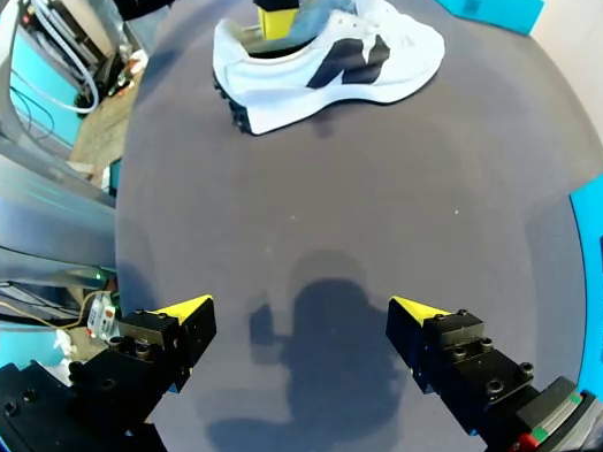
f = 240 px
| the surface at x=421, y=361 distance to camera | 7 cm |
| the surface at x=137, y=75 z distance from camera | 145 cm |
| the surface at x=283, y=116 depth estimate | 24 cm |
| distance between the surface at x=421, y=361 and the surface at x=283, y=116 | 25 cm |
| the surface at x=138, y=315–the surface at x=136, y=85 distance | 222 cm |
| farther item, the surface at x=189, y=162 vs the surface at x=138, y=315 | the surface at x=189, y=162 |
